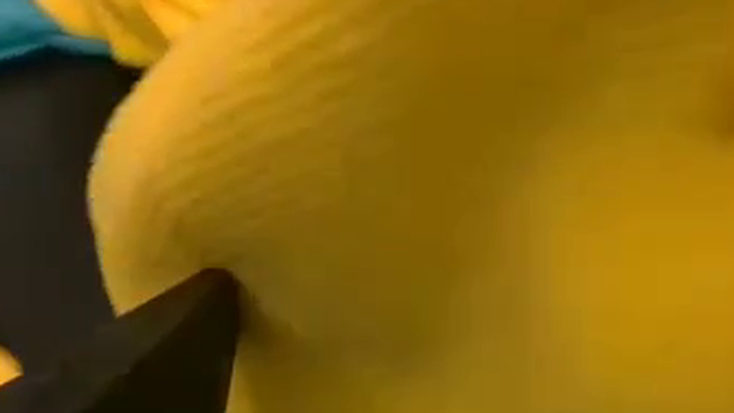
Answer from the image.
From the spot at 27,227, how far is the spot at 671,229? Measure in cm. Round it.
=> I get 36 centimeters.
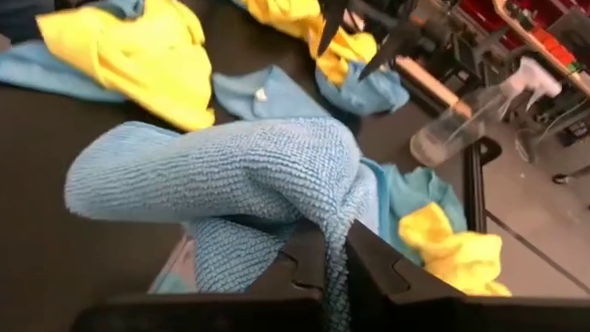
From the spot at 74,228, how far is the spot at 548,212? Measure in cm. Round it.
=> I get 352 centimeters.
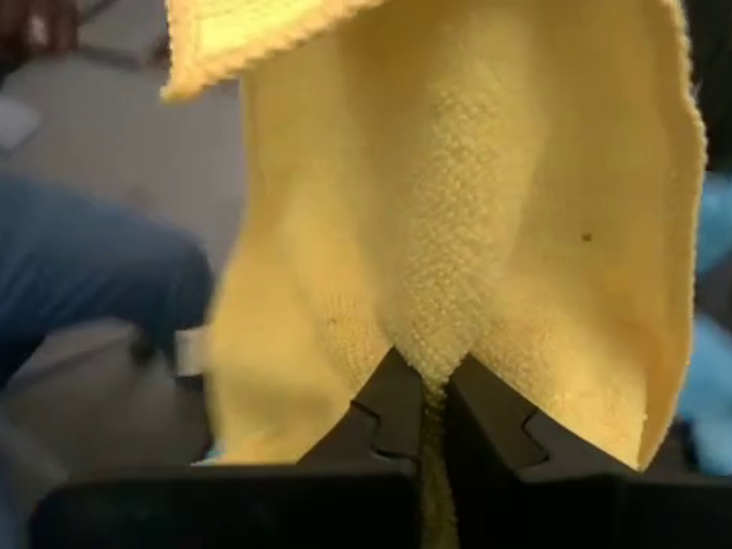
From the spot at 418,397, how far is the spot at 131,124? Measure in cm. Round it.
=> I get 210 centimeters.
